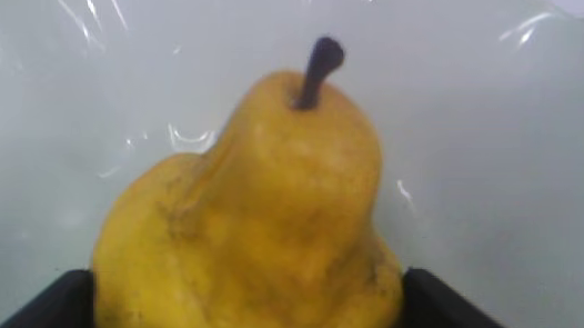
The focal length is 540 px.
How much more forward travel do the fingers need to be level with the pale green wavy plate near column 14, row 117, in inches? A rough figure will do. 2 inches.
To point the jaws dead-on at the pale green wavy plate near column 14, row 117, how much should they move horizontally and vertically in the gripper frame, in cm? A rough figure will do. Left by 7 centimetres and up by 3 centimetres.
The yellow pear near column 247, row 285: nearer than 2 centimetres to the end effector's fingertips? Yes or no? No.
